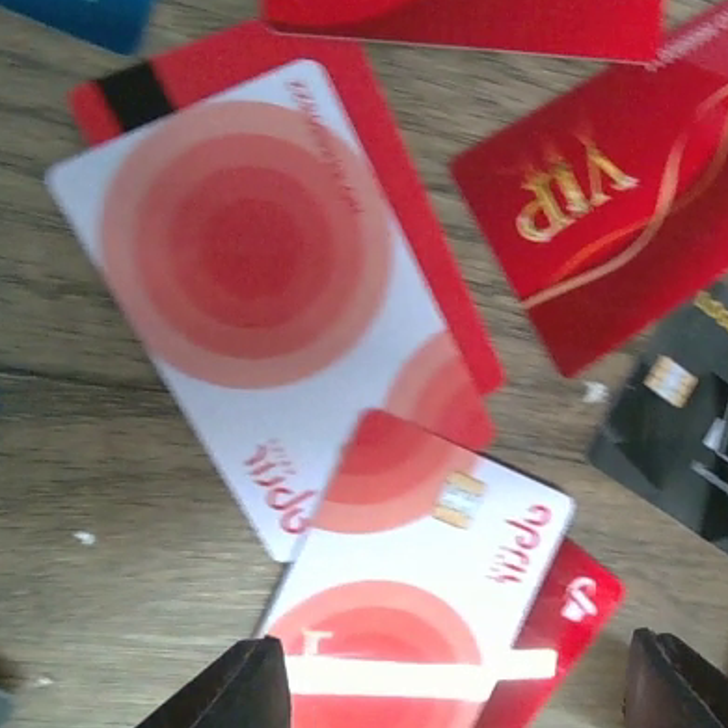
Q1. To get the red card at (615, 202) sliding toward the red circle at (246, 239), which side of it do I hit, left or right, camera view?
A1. Right.

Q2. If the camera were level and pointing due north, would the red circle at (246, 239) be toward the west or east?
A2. West.

